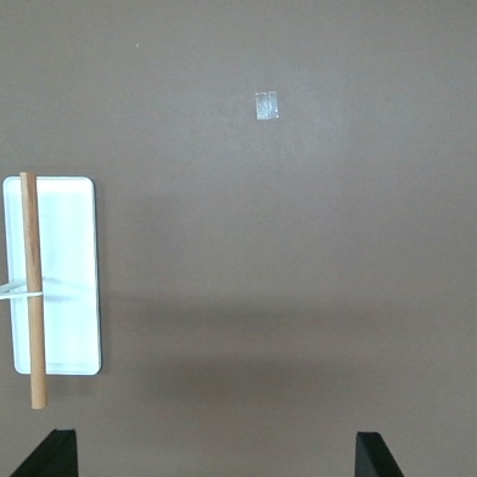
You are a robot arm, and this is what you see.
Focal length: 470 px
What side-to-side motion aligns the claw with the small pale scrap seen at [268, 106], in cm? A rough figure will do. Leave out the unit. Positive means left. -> -3
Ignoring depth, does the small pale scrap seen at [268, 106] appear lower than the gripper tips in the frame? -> no
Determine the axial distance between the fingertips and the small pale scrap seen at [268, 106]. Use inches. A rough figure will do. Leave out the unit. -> 15
